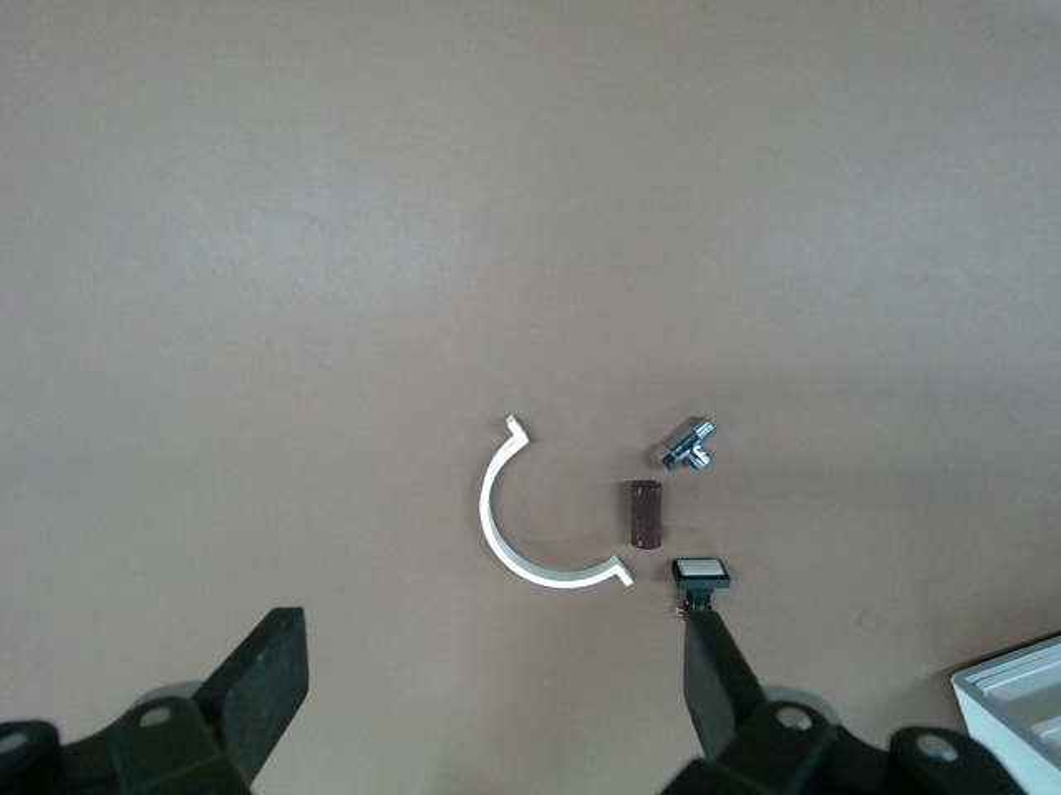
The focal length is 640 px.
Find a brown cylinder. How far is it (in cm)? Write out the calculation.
Location: (647, 492)
Endpoints: (646, 481), (646, 549)
Apparent span = 549 - 481 = 68 px
Actual span ~ 6.5 cm
Depth = focal length * actual span / apparent span = 640 * 6.5 / 68 = 61.2 cm
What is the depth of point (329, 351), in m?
0.607
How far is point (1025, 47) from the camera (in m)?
0.561
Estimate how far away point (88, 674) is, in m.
0.661
